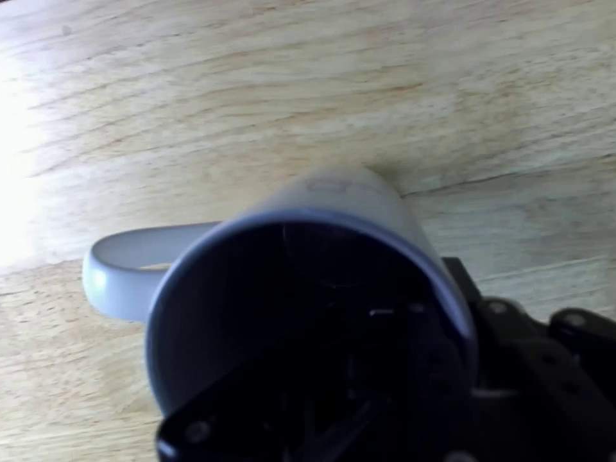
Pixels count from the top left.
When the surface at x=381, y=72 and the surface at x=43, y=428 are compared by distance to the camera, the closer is the surface at x=381, y=72.
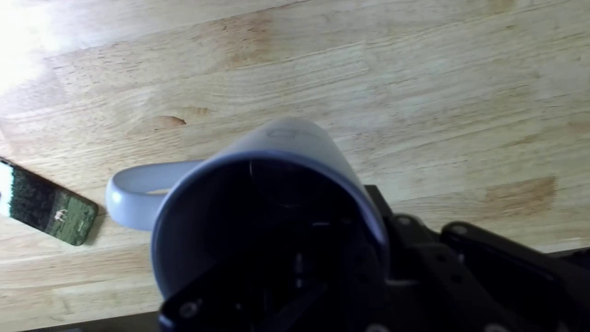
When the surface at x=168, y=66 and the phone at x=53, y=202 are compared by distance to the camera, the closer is the surface at x=168, y=66.
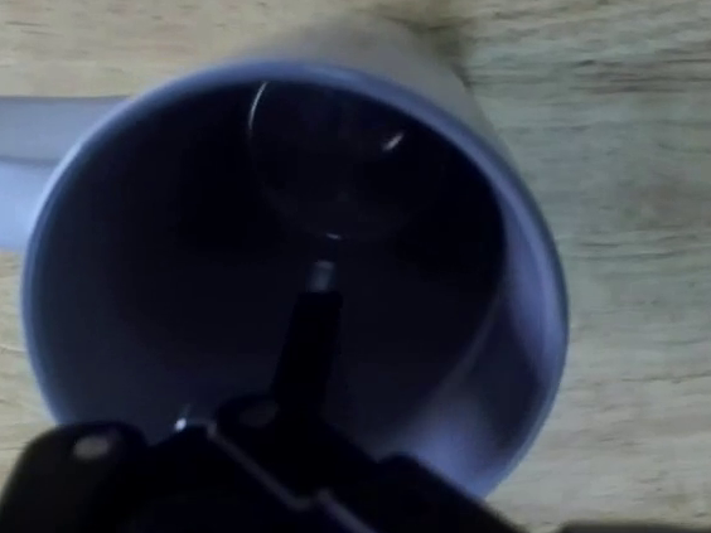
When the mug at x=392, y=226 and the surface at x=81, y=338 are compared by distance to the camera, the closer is the surface at x=81, y=338.
